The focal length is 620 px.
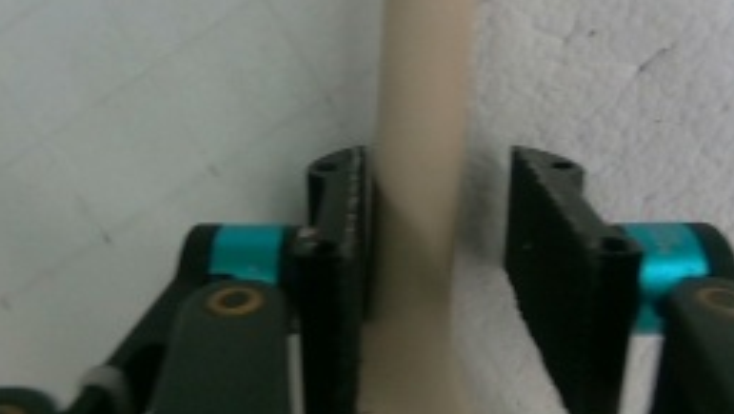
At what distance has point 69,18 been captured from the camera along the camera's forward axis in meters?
0.107

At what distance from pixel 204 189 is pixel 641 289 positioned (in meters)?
0.075

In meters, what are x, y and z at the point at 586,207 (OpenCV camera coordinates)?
(0.027, 0.000, 0.075)

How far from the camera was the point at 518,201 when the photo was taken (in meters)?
0.089

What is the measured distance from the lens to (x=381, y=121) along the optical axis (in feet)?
0.308

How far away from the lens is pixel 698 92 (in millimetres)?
104

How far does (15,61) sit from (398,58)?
0.069 meters

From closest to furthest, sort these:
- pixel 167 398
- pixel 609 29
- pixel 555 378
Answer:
pixel 167 398 → pixel 555 378 → pixel 609 29

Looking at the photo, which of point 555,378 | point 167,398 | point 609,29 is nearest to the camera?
point 167,398

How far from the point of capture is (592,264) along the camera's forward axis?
66 mm

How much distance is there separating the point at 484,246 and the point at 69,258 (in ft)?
0.250

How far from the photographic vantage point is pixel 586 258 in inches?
2.65

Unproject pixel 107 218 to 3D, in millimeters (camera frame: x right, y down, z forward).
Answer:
(-47, 2, 114)

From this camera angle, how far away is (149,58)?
4.23 inches

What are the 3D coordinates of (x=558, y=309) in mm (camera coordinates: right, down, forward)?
(23, 12, 76)

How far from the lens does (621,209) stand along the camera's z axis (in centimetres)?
10.9

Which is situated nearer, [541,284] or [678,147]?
[541,284]

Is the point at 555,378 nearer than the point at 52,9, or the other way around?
the point at 555,378

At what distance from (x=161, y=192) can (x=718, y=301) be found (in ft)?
0.291

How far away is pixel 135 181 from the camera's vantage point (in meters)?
0.112

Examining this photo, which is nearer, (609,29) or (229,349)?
(229,349)

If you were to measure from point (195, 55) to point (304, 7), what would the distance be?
21mm
